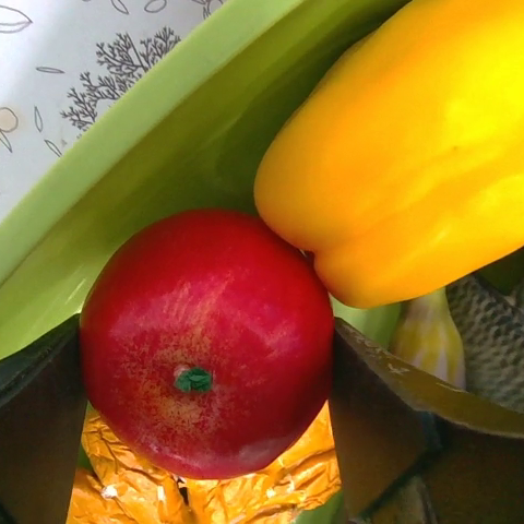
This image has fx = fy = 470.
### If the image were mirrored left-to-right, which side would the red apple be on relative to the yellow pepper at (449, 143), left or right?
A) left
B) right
B

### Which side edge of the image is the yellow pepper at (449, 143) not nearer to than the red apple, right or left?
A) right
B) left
B

